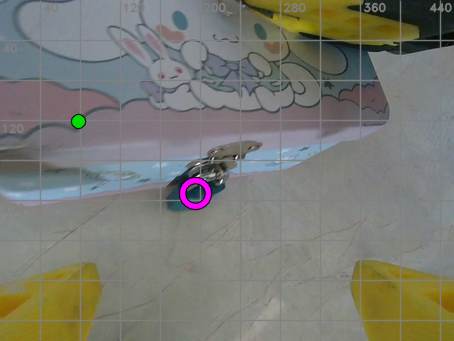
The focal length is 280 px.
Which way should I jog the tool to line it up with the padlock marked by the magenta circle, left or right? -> left
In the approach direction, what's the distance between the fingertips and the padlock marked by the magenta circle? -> 4.4 centimeters
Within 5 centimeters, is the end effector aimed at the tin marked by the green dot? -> no
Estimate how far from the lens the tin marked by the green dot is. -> 7.3 centimeters
